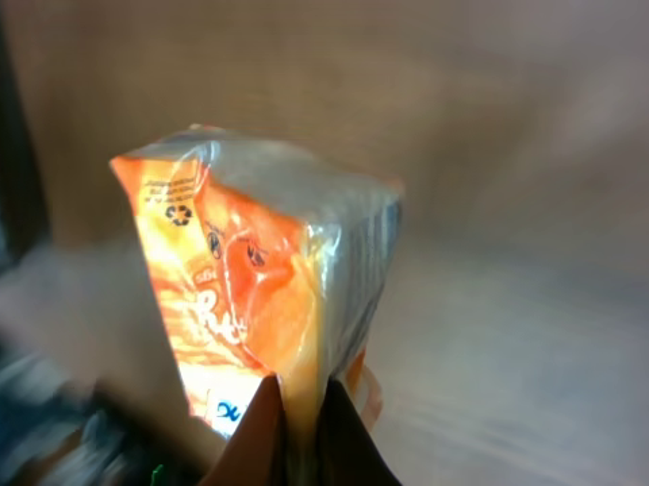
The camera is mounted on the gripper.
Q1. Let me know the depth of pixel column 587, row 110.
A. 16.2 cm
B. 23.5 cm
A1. A

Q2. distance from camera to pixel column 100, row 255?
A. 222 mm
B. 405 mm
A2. B

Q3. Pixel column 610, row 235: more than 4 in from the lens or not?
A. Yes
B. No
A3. A

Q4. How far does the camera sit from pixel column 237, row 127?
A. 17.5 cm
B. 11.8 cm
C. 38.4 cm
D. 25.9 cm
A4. D

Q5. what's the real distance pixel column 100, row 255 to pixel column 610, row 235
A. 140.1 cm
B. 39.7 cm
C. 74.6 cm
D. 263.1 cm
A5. B

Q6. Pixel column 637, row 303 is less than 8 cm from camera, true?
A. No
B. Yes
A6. A

